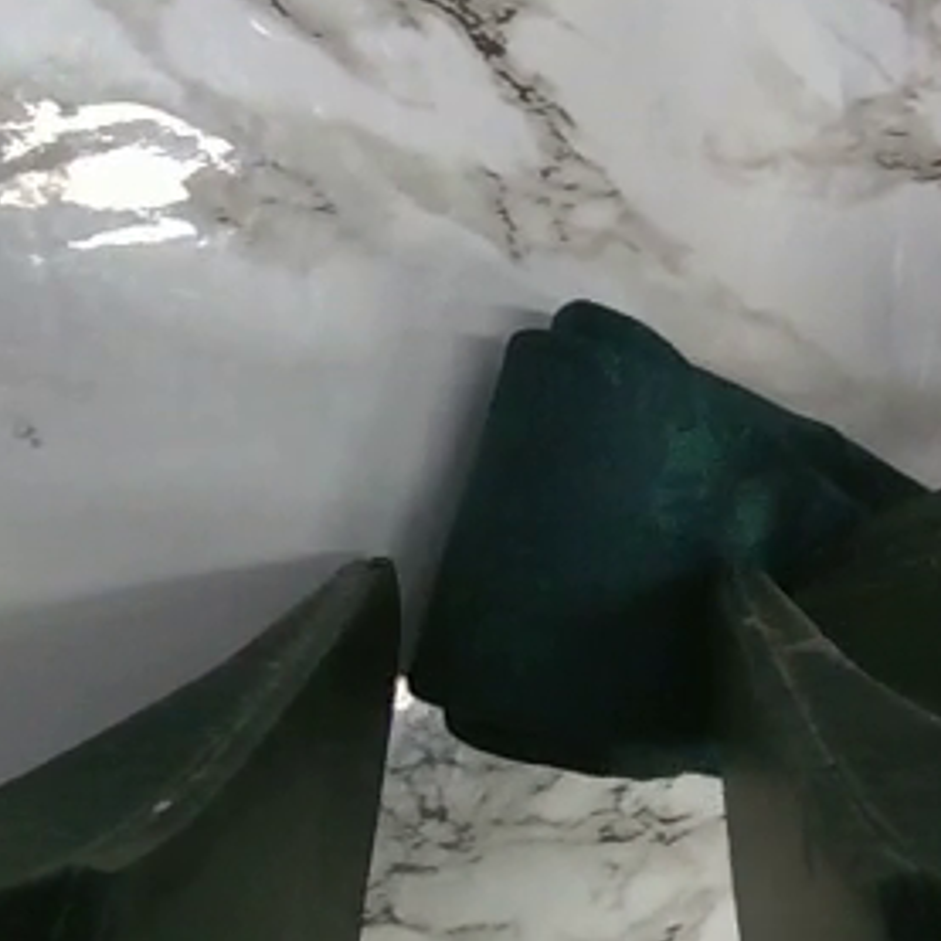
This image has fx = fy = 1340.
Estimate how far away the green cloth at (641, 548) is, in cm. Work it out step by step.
Actual span ≈ 5.3 cm
Opposite edges: (527, 758), (733, 383)
Apparent span = √((733 − 527)² + (758 − 383)²) = 428 px
Distance from the camera = focal length × actual span / apparent span = 1340 × 5.3 / 428 = 16.6 cm
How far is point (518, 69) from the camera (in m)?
0.158
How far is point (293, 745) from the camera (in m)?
0.099
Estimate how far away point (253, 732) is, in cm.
9.5
